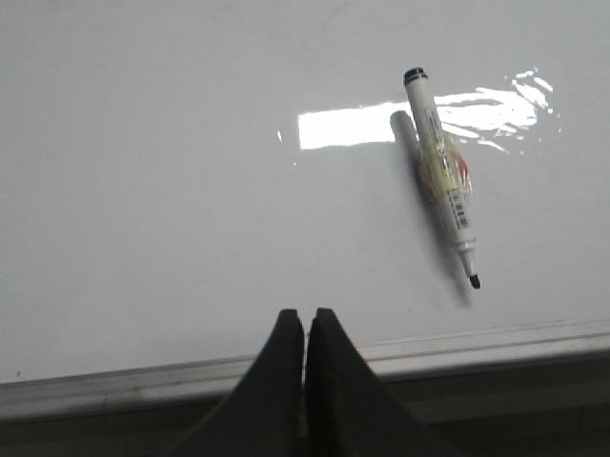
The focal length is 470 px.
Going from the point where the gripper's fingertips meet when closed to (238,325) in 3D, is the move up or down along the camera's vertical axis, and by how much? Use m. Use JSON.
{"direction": "down", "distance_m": 0.035}

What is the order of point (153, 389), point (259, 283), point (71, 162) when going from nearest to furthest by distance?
point (153, 389)
point (259, 283)
point (71, 162)

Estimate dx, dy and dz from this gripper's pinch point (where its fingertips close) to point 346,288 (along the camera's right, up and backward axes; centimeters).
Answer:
(2.5, -1.5, -16.8)

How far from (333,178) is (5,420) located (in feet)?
0.76

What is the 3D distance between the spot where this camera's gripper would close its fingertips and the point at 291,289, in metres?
0.17

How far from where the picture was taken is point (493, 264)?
11.44 inches

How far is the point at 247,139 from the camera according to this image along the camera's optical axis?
1.038 ft

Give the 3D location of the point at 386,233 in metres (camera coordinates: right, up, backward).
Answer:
(0.051, -0.015, -0.296)

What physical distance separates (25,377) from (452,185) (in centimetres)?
27.0

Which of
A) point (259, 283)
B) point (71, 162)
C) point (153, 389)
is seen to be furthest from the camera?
point (71, 162)

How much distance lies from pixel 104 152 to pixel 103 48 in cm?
8.3

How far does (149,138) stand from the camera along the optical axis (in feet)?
1.04

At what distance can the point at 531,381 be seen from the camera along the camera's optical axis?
0.919 feet

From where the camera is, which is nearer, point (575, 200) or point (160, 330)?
point (160, 330)

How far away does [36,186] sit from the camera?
0.30 metres

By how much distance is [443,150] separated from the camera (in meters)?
0.29

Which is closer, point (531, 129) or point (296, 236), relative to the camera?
point (296, 236)

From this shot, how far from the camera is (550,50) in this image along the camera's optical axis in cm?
34.0

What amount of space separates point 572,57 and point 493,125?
3.28 inches

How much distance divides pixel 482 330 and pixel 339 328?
20.6 cm

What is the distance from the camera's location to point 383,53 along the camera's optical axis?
13.33 inches

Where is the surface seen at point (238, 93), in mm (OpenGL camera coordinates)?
(-47, 81, -328)

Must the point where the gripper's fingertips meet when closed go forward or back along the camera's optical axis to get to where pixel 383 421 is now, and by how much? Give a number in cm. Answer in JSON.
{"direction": "back", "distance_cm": 4.6}

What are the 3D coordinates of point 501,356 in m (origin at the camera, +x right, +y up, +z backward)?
(0.112, -0.084, -0.271)

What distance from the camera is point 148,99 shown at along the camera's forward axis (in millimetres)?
326
